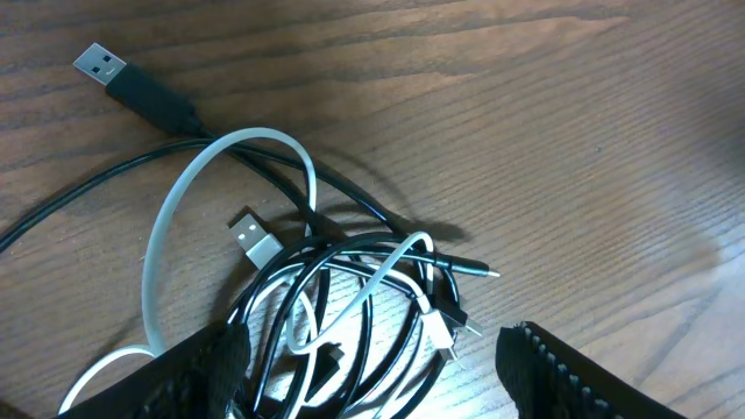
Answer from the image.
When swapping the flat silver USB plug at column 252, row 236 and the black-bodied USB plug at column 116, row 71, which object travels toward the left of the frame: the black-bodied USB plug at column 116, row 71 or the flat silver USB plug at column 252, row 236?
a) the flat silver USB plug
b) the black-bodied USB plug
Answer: a
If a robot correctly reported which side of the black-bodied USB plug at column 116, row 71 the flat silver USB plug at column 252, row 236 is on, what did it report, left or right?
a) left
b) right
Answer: b
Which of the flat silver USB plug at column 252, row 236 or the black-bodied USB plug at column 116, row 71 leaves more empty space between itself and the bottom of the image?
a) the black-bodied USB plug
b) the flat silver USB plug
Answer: a
